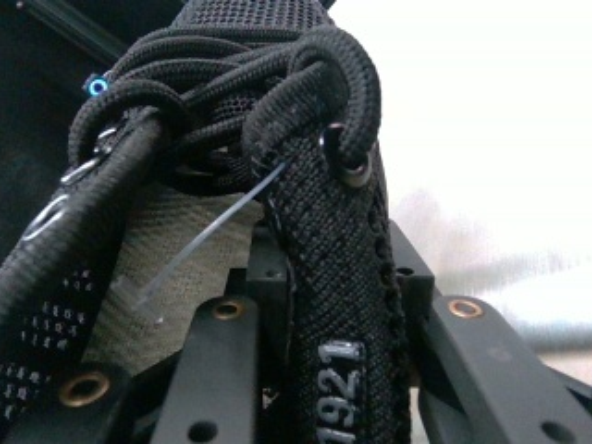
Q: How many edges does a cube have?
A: Twelve
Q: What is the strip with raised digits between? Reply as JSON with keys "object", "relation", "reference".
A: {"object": "strip with raised digits", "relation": "between", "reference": "gripper jaws"}
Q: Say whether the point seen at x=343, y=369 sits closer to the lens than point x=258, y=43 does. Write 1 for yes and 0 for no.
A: 1
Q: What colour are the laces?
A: Black
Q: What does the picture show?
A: A close-up of a robot gripper at a dark woven item with cord laces and metal eyelets, which looks like a shoe.
